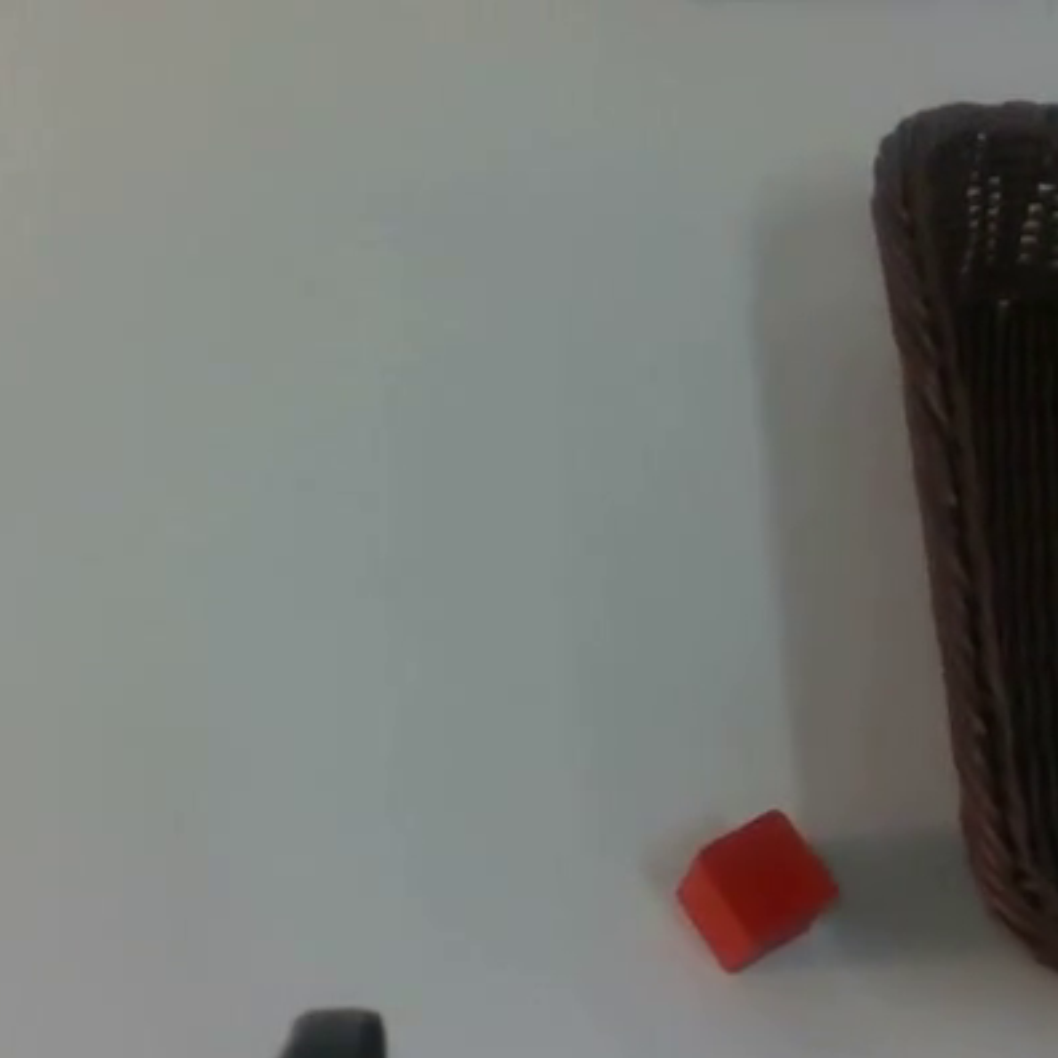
Find the true width of the small red block at (757, 883). In centimeters, please. Format: JSON
=> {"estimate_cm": 3.7}
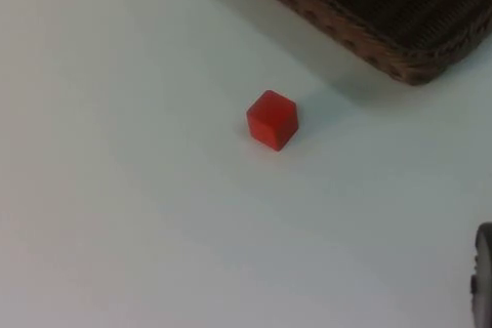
Find the true width of the red block at (273, 118). In centimeters, please. Format: JSON
=> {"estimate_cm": 3.7}
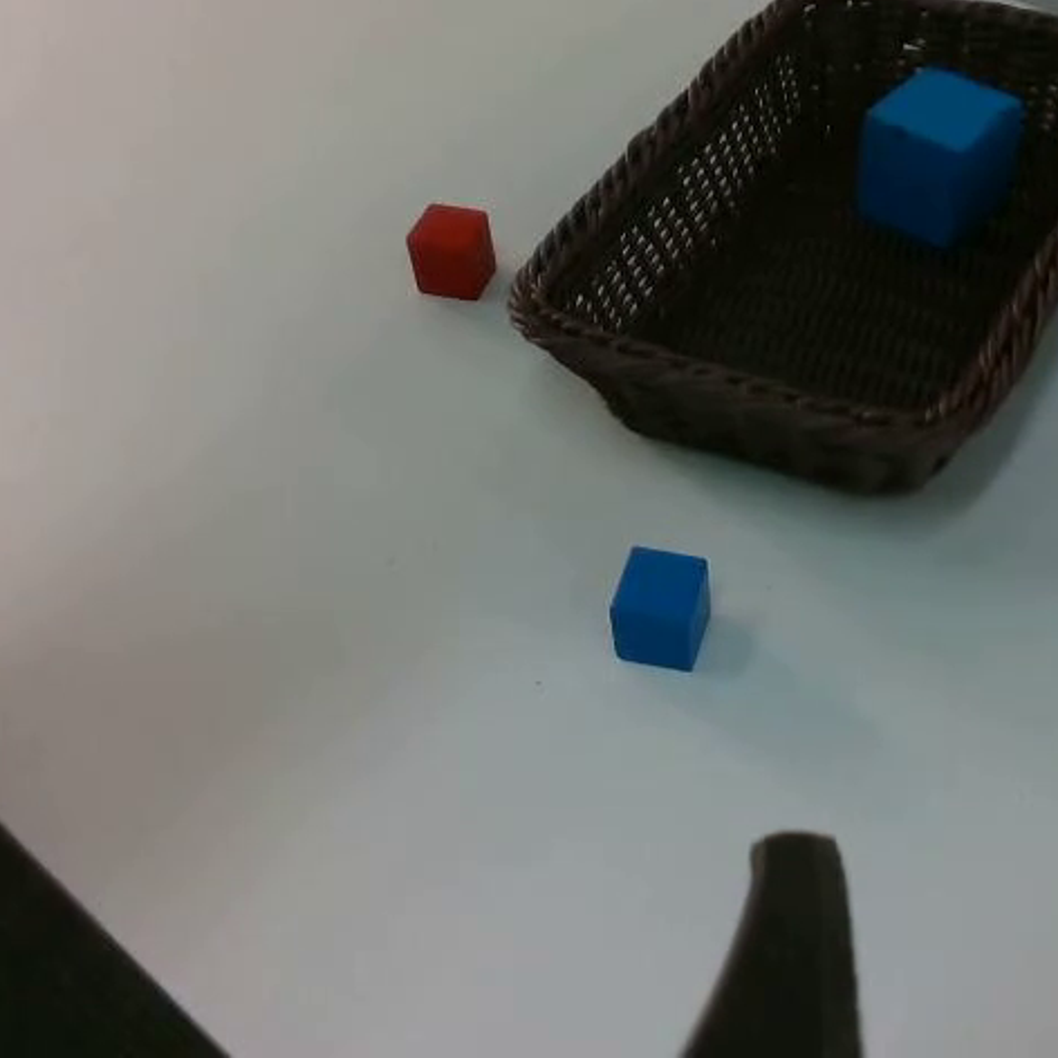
Find the true width of the blue cube at (944, 137). In centimeters, please. Format: JSON
=> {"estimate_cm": 7.1}
